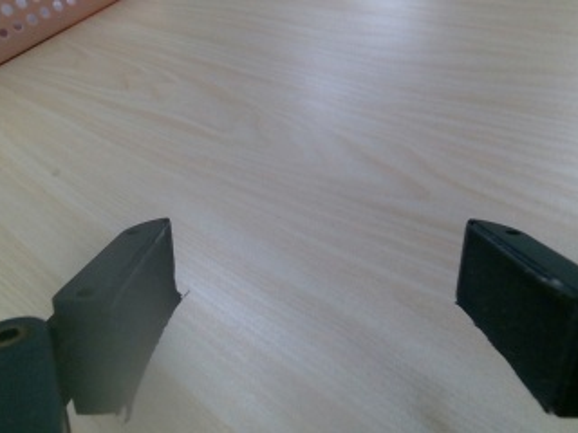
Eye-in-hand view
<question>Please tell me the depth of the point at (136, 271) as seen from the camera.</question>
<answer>The point at (136, 271) sits about 8 cm away.</answer>
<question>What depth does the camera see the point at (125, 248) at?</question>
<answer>Around 8 cm.</answer>
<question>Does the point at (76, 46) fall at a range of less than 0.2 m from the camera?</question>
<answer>No</answer>
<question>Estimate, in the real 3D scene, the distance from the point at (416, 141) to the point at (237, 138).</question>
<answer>Around 10 cm, point to point.</answer>
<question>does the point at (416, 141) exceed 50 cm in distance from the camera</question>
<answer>No</answer>
